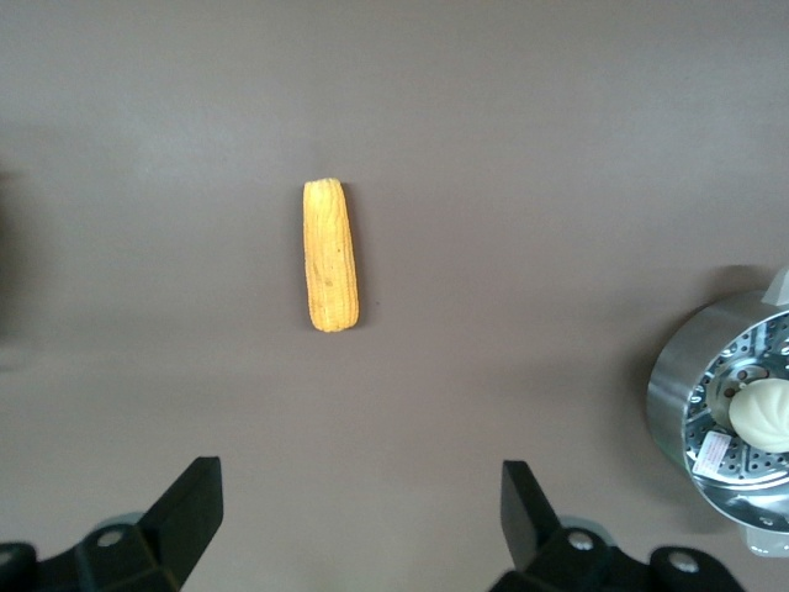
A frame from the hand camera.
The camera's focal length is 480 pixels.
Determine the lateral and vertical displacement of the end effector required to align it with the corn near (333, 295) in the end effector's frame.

2.0 inches left, then 1.0 inches up.

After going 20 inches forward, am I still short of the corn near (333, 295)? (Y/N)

N.

